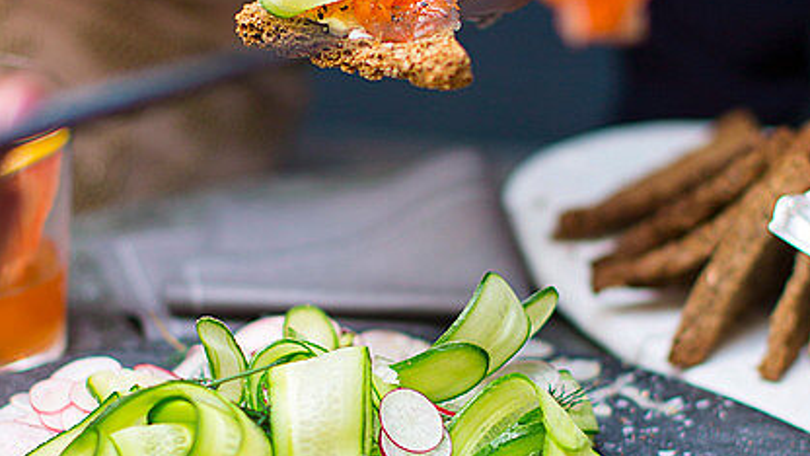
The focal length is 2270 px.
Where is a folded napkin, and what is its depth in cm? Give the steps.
Location: (322, 244)
Opposite edges: (100, 269), (507, 227)
Apparent size = √((507 − 100)² + (269 − 227)²) = 409 px
Physical size ≈ 13.7 cm
Depth = focal length × physical size / apparent size = 2270 × 13.7 / 409 = 76.0 cm
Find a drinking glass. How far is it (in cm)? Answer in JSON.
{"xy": [34, 234], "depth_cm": 67.3}
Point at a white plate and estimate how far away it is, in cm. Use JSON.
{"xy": [662, 308], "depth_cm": 72.5}
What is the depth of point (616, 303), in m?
0.729
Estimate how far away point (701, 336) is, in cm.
69.1
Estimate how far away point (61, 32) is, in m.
0.817
